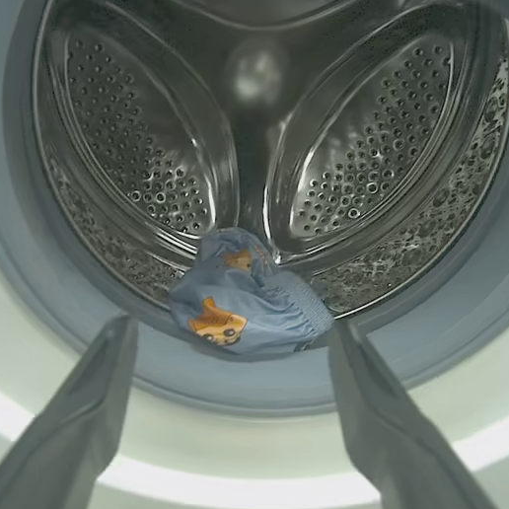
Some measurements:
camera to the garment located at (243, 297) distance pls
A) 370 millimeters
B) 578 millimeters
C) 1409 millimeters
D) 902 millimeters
A)
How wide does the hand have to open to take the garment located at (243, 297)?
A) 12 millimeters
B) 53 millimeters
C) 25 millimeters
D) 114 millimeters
D)
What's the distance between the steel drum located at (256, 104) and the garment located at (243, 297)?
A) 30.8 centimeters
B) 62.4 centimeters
A)
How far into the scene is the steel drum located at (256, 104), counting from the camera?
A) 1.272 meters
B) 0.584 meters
B)
